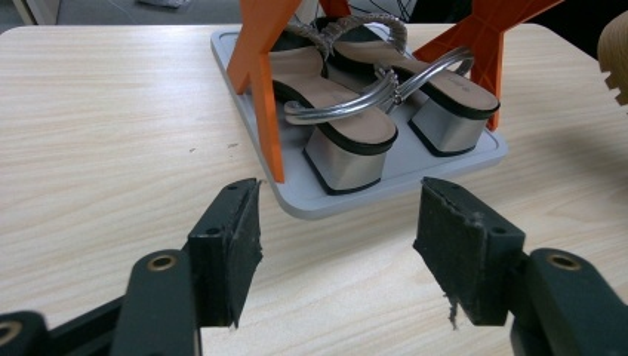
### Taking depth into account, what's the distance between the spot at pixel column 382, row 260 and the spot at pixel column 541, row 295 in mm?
176

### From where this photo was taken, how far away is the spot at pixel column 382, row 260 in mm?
230

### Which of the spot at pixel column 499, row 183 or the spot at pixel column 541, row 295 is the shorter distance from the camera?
spot at pixel column 541, row 295

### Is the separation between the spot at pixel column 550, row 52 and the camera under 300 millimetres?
no

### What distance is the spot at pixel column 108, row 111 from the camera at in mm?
271

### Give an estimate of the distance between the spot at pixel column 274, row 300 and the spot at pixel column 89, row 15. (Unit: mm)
1769

